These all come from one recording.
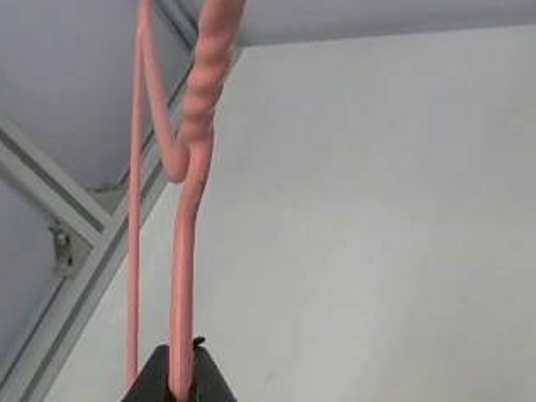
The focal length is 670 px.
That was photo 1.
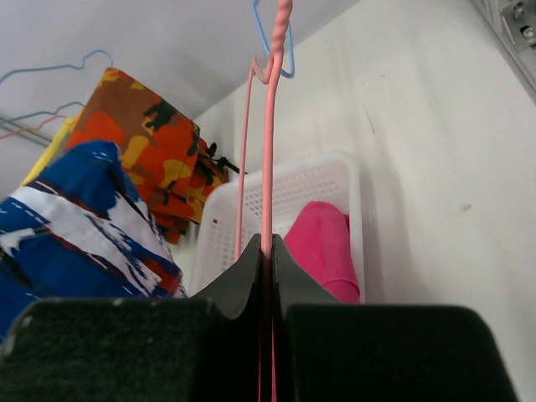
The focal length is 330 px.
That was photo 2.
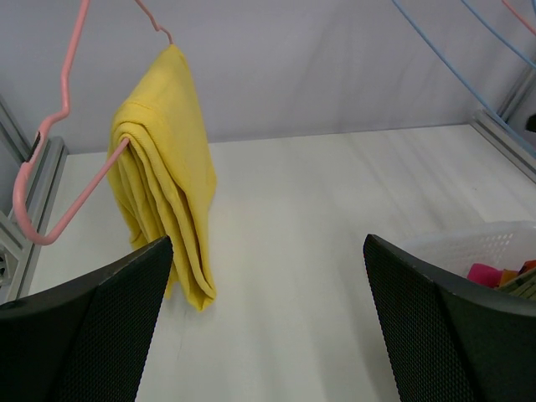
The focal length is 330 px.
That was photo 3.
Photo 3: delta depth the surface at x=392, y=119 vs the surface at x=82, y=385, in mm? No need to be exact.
743 millimetres
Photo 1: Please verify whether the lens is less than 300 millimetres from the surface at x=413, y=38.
no
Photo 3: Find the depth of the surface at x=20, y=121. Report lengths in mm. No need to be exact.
646 millimetres
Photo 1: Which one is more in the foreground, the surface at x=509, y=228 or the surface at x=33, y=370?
the surface at x=509, y=228
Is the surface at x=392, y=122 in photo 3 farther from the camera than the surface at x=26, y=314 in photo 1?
yes
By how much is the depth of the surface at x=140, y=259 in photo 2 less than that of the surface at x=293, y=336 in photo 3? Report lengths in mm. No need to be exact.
68 millimetres
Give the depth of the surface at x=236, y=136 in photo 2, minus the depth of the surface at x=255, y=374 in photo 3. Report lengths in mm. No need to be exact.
352 millimetres
